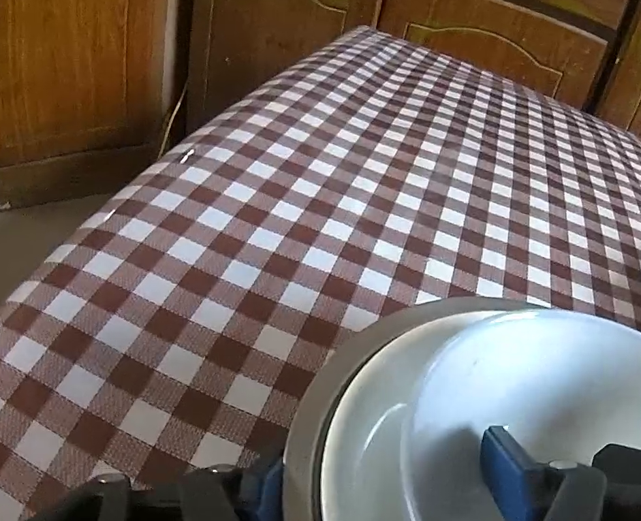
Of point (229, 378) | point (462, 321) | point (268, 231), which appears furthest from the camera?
point (268, 231)

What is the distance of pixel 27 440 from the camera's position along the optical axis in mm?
158

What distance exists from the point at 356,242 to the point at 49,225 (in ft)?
2.987

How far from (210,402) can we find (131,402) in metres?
0.032

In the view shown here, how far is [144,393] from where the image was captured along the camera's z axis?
0.606 ft

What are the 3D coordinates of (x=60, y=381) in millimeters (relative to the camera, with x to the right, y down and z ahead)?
(-105, 44, 179)

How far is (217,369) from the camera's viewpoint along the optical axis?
0.201m

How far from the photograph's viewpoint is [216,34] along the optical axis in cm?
90.7

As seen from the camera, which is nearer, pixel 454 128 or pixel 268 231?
pixel 268 231

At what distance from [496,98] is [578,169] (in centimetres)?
14.9

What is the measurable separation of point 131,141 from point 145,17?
0.271 meters

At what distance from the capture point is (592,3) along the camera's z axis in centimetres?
63.6

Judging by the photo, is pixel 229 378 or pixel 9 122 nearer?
pixel 229 378

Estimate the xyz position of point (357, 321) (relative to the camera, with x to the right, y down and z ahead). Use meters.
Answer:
(0.017, 0.028, 0.235)

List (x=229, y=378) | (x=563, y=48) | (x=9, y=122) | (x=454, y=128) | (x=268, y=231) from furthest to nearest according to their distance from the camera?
(x=9, y=122), (x=563, y=48), (x=454, y=128), (x=268, y=231), (x=229, y=378)

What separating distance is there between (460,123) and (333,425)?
388 millimetres

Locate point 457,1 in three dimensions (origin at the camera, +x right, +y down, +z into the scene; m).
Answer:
(0.204, -0.426, 0.724)

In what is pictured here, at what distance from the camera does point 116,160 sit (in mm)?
1027

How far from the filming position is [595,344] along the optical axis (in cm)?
15.1

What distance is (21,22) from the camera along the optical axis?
0.755m

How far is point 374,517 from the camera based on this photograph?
0.104 m

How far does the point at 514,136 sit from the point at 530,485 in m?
0.419
